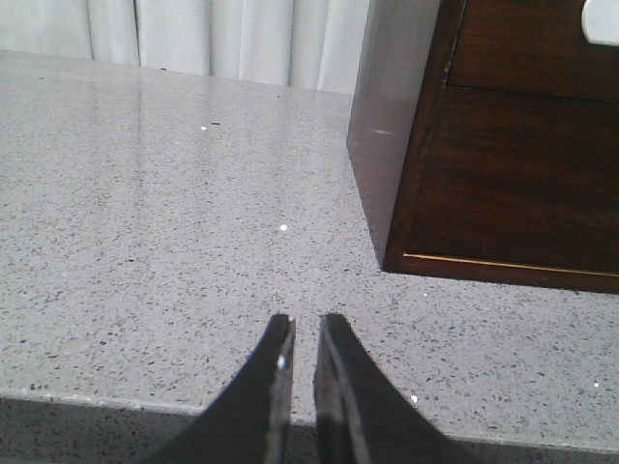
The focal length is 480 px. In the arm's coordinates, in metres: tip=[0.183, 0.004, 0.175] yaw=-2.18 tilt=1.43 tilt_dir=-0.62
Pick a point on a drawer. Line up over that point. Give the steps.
Drawer: at (522, 49)
Spot straight below the gripper: below the picture
Offset right in the picture ~ 0.103 m
Offset up in the picture ~ 0.161 m
Picture right, in the arm's axes = (cos(yaw), sin(yaw)) = (cos(-2.18), sin(-2.18)) = (-0.572, -0.820)
Picture up, in the arm's axes = (-sin(yaw), cos(yaw)) = (0.820, -0.572)
Move = offset right * picture right + offset up * picture up = 0.103 * (-0.572, -0.820) + 0.161 * (0.820, -0.572) = (0.073, -0.177) m
Goal = tip + move = (0.183, 0.004) + (0.073, -0.177) = (0.256, -0.173) m
Distance to move = sqrt(0.073**2 + (-0.177)**2) = 0.191 m
Lined up already (within 0.02 m)? 0.191 >= 0.02, so no
